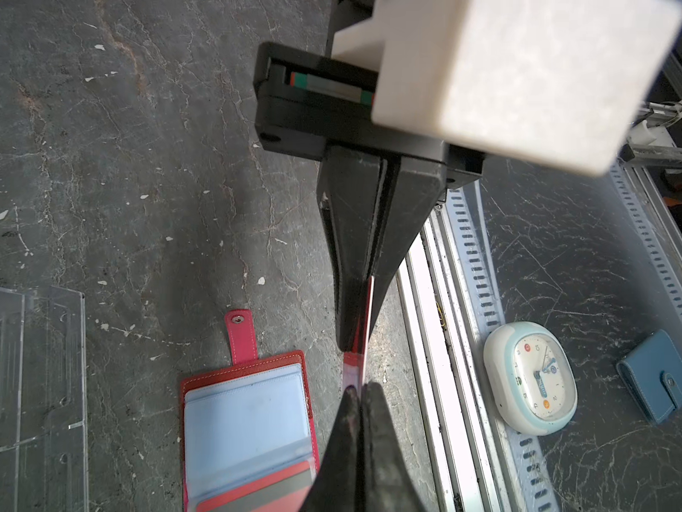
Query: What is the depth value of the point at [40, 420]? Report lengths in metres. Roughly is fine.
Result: 0.24 metres
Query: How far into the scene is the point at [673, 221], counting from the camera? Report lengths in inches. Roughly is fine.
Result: 19 inches
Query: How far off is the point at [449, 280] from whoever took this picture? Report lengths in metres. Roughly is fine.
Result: 0.35 metres
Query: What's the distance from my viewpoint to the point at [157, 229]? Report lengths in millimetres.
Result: 300 millimetres
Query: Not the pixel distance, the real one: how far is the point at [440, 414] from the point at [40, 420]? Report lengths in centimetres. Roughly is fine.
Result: 34 centimetres
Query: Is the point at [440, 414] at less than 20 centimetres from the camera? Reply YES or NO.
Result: NO
